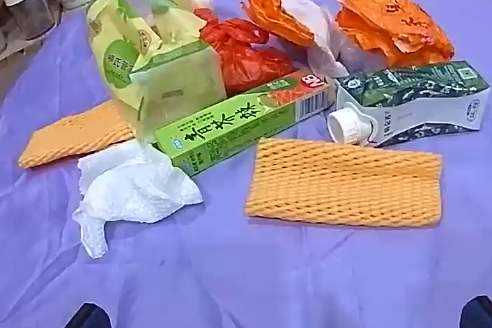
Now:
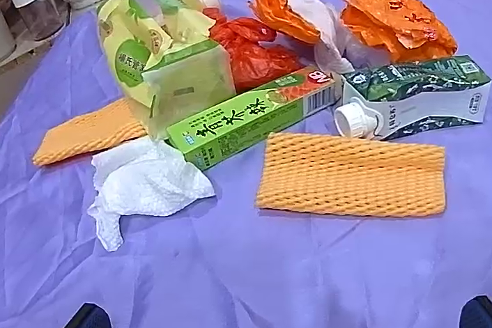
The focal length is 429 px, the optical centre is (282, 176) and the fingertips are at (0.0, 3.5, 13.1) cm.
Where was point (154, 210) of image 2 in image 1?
[140, 216]
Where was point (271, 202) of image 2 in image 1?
[261, 210]
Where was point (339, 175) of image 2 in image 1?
[332, 183]
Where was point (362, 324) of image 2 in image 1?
out of view
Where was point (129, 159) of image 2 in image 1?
[116, 162]
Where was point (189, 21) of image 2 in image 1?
[180, 21]
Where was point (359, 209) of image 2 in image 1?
[352, 219]
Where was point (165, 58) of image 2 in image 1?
[154, 59]
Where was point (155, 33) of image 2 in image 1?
[144, 33]
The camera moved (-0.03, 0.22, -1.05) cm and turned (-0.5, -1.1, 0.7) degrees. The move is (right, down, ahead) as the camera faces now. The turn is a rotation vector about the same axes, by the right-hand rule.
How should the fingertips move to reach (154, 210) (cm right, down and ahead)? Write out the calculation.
In image 1: (140, 216)
Lens distortion: small
With the camera's turn undone = (140, 216) rotated by (0.5, 1.1, -0.7) degrees = (150, 214)
Shift in x = 150 - 154 = -4 px, too small to triangulate
Depth by eye ~ 31.1 cm
Right of the camera ~ -9.6 cm
Down from the camera ~ 2.5 cm
Offset = (right, down, depth) - fingertips = (-9.6, 2.5, 31.1) - (0.0, 3.5, 13.1) = (-9.6, -1.0, 18.0) cm
Would closing now pinch that exact spot? no
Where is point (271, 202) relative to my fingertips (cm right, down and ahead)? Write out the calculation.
In image 1: (261, 210)
Lens distortion: small
With the camera's turn undone = (261, 210) rotated by (0.5, 1.1, -0.7) degrees = (270, 206)
Shift in y = 206 - 202 = 4 px, too small to triangulate
Depth by eye ~ 30.2 cm
Right of the camera = (x - centre x) * depth / focal length = (271 - 282) * 30.2 / 429 = -0.8 cm
Down from the camera = (y - centre y) * depth / focal length = (202 - 176) * 30.2 / 429 = 1.8 cm
Offset = (right, down, depth) - fingertips = (-0.8, 1.8, 30.2) - (0.0, 3.5, 13.1) = (-0.8, -1.7, 17.1) cm
Would closing now pinch that exact spot? no
